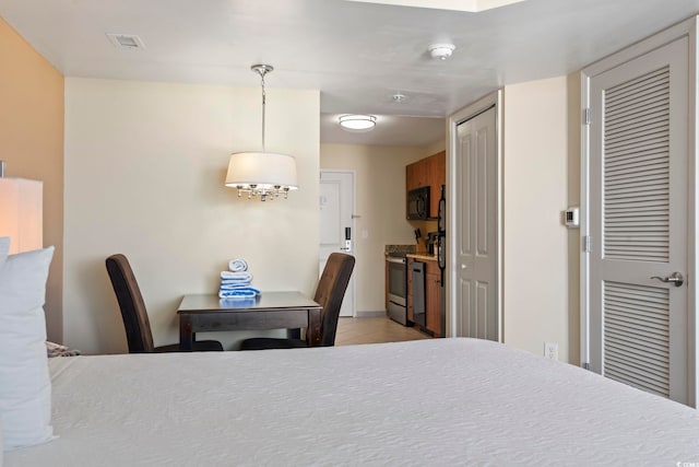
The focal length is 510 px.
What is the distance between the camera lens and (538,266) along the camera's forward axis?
11.7 feet

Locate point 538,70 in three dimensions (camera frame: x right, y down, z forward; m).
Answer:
(1.23, -1.06, 3.31)

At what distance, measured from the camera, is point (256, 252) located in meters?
3.67

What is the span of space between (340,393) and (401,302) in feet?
17.0

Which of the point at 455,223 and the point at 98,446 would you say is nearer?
the point at 98,446

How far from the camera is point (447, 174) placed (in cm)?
457

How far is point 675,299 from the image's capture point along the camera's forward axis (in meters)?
2.62

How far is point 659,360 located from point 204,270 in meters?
2.86

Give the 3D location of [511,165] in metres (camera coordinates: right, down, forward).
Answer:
(1.16, -0.48, 3.64)

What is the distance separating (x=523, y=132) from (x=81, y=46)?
9.40 ft

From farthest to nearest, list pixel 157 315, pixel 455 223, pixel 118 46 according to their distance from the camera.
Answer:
pixel 455 223 > pixel 157 315 > pixel 118 46

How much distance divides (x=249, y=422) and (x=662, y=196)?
2.55 metres

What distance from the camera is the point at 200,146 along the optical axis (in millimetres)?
3605

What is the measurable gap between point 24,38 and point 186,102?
1045mm

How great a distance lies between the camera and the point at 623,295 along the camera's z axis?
299cm

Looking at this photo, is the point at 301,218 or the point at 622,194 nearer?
the point at 622,194

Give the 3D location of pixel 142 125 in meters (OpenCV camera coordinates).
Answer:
(-1.44, -0.75, 3.54)

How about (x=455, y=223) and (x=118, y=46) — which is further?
(x=455, y=223)

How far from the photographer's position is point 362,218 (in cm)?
694

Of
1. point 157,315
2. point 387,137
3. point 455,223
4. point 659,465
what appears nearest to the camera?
point 659,465

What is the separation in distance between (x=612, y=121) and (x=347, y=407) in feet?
8.84

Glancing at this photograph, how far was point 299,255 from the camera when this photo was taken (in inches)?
148

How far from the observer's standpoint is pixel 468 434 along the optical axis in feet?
3.33
